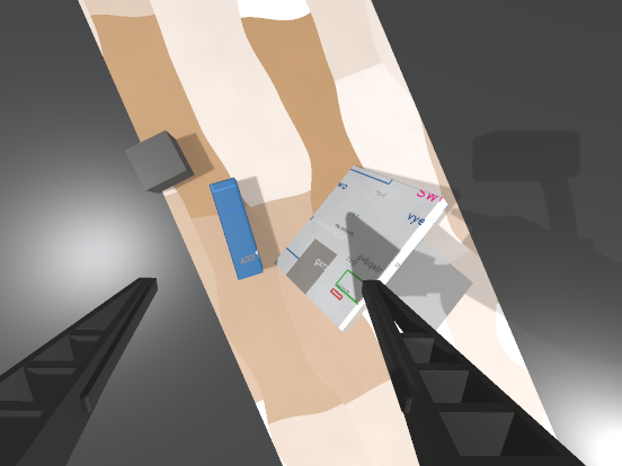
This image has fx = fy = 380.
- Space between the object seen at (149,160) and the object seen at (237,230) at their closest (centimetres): 2 centimetres
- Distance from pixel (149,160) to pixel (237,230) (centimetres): 8 centimetres
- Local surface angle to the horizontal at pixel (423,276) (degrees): 0 degrees
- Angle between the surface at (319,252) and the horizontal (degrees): 58 degrees
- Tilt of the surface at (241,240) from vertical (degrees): 90 degrees
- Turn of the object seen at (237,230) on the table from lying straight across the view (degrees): 73 degrees
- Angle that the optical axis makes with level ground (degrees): 82 degrees
